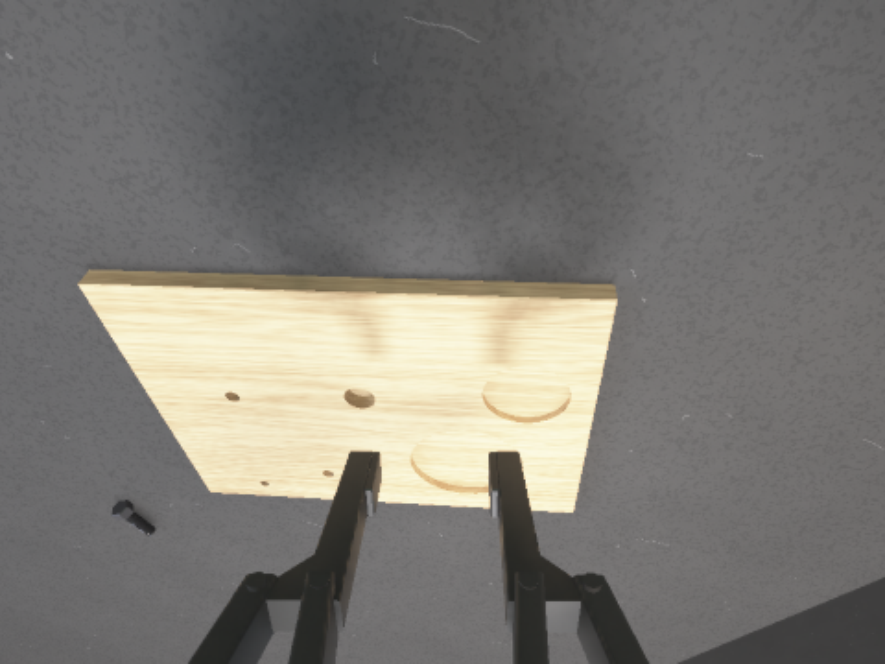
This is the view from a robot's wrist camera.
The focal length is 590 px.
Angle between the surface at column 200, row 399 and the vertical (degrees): 90
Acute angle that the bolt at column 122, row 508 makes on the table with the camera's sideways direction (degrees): 72
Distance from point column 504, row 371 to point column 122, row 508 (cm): 24.3
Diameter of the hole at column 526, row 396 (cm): 3.4
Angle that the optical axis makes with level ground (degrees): 45
